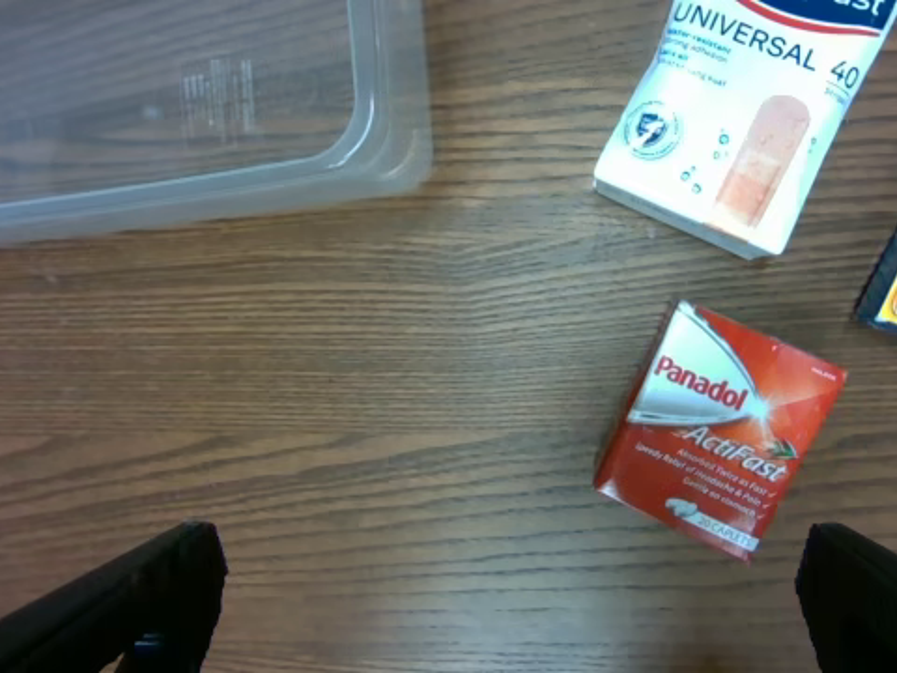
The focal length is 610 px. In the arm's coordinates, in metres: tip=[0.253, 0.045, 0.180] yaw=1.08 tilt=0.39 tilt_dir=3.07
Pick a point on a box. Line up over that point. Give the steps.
Box: pixel (735, 395)
Going straight down, the gripper lands at: (572, 378)
Gap right in the picture ~ 0.066 m
Gap up in the picture ~ 0.000 m
Picture right, in the arm's axes = (cos(yaw), sin(yaw)) = (cos(1.08), sin(1.08)) = (0.471, 0.882)
Picture up, in the arm's axes = (-sin(yaw), cos(yaw)) = (-0.882, 0.471)
Move = gap right * picture right + gap up * picture up = 0.066 * (0.471, 0.882) + 0.000 * (-0.882, 0.471) = (0.031, 0.058) m
Goal = tip + move = (0.253, 0.045) + (0.031, 0.058) = (0.284, 0.103) m
Distance to move = sqrt(0.031**2 + 0.058**2) = 0.066 m
Lined up already (within 0.02 m)? 0.066 >= 0.02, so no
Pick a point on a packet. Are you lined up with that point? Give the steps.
Packet: pixel (752, 83)
Going straight down, the gripper lands at: (572, 378)
Gap right in the picture ~ 0.066 m
Gap up in the picture ~ 0.116 m
Picture right, in the arm's axes = (cos(yaw), sin(yaw)) = (cos(1.08), sin(1.08)) = (0.471, 0.882)
Picture up, in the arm's axes = (-sin(yaw), cos(yaw)) = (-0.882, 0.471)
Move = gap right * picture right + gap up * picture up = 0.066 * (0.471, 0.882) + 0.116 * (-0.882, 0.471) = (-0.071, 0.113) m
Goal = tip + move = (0.253, 0.045) + (-0.071, 0.113) = (0.182, 0.158) m
Distance to move = sqrt((-0.071)**2 + 0.113**2) = 0.133 m
Lined up (within 0.02 m)? 0.133 >= 0.02, so no
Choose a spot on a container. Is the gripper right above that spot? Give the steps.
Container: pixel (120, 113)
Going straight down, the gripper lands at: (572, 378)
Gap right in the picture ~ -0.240 m
Gap up in the picture ~ 0.134 m
Picture right, in the arm's axes = (cos(yaw), sin(yaw)) = (cos(1.08), sin(1.08)) = (0.471, 0.882)
Picture up, in the arm's axes = (-sin(yaw), cos(yaw)) = (-0.882, 0.471)
Move = gap right * picture right + gap up * picture up = -0.240 * (0.471, 0.882) + 0.134 * (-0.882, 0.471) = (-0.231, -0.149) m
Goal = tip + move = (0.253, 0.045) + (-0.231, -0.149) = (0.022, -0.104) m
Distance to move = sqrt((-0.231)**2 + (-0.149)**2) = 0.275 m
Lined up (within 0.02 m)? 0.275 >= 0.02, so no
